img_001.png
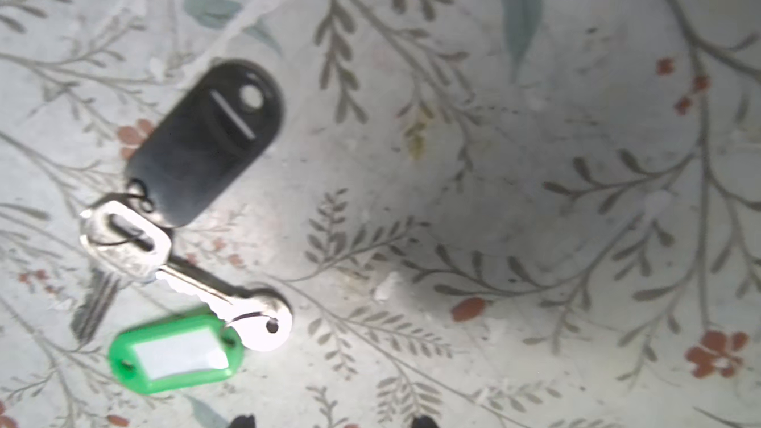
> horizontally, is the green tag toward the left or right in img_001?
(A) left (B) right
A
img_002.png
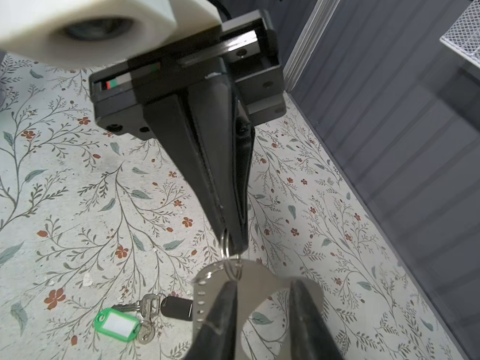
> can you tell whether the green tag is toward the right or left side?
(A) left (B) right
A
